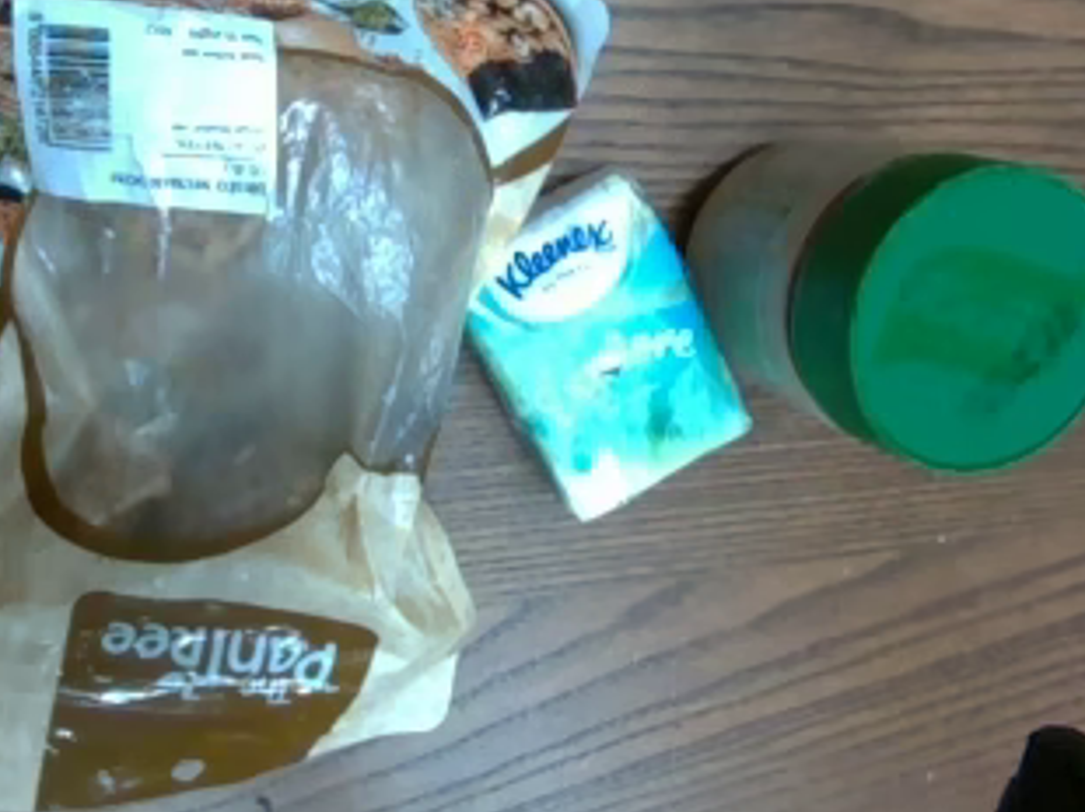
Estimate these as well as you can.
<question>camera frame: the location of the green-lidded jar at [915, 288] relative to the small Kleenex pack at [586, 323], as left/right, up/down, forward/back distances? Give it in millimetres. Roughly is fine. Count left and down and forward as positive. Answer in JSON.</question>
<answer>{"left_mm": -62, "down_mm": -5, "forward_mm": -45}</answer>
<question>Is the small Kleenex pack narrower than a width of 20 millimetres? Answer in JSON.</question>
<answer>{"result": false}</answer>
